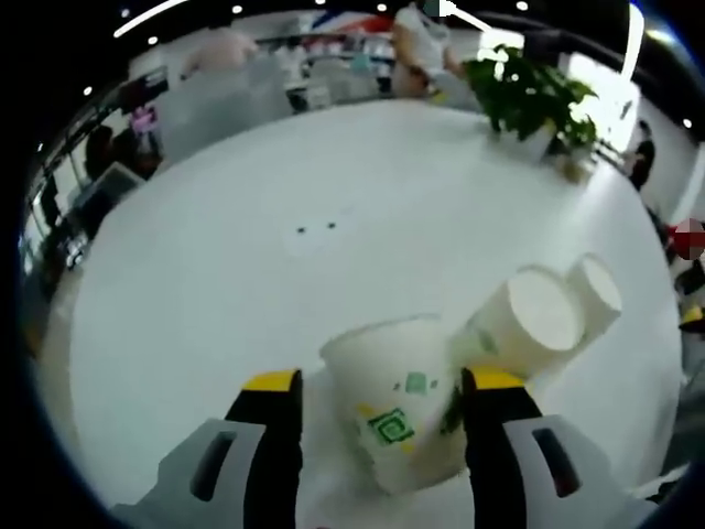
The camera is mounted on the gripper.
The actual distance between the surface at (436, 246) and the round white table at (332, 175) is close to 0.201 m.
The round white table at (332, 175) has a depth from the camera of 0.336 m.
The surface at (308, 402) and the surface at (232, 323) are 0.098 m apart.
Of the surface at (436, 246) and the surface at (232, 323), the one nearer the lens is the surface at (232, 323).
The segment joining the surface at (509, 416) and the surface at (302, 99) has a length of 2.562 m.
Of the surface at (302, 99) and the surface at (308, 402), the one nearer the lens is the surface at (308, 402).
